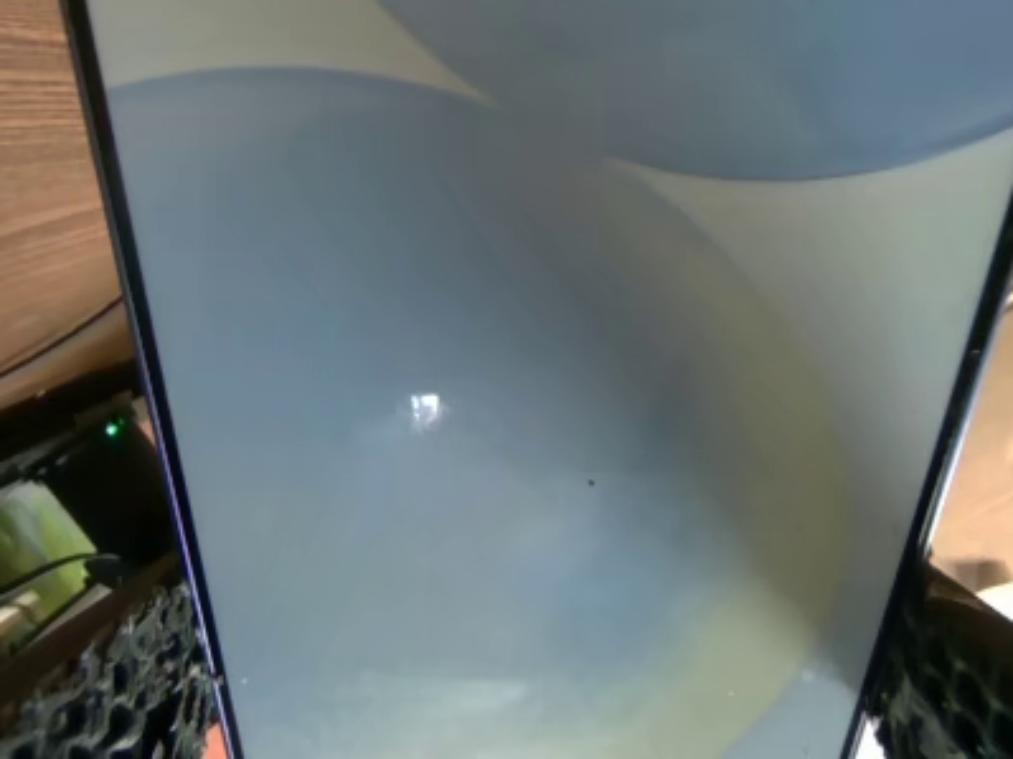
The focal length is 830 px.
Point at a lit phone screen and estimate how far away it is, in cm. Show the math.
Position in the image: (585, 303)
Endpoints: (128, 302), (1001, 302)
Apparent span = 1001 - 128 = 873 px
Actual span: about 7.8 cm
Distance from the camera = focal length * actual span / apparent span = 830 * 7.8 / 873 = 7.4 cm
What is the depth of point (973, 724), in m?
0.073
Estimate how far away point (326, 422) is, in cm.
7.9
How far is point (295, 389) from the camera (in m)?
0.077
